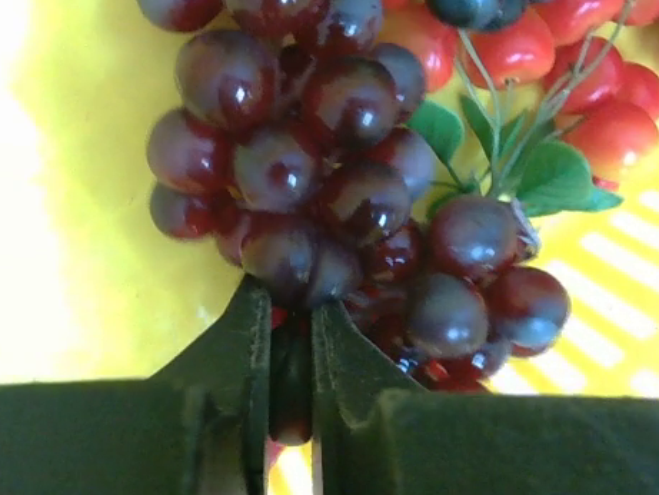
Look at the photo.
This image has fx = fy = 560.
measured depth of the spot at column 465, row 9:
124 mm
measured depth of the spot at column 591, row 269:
203 mm
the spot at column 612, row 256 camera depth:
203 mm
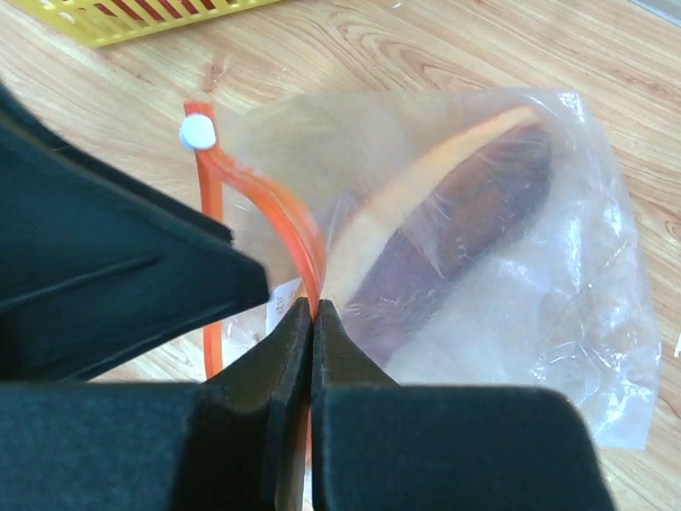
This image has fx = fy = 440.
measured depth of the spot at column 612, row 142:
317 mm
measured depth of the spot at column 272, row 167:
342 mm
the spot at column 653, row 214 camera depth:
308 mm
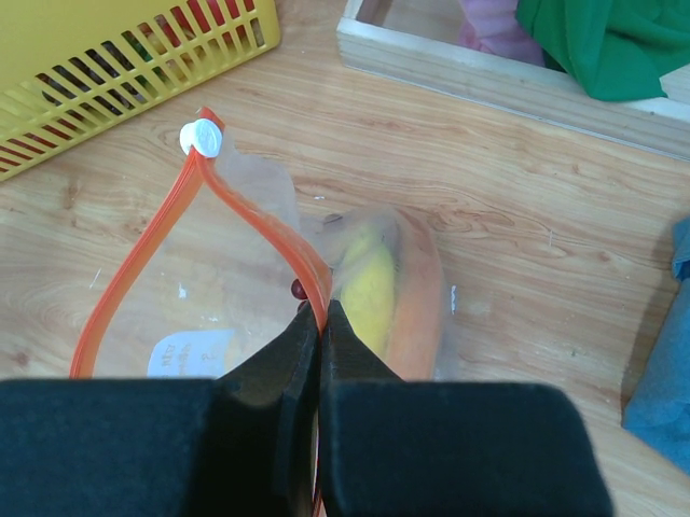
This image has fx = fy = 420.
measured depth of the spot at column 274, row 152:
418 mm
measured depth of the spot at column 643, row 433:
324 mm
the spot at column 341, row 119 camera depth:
417 mm
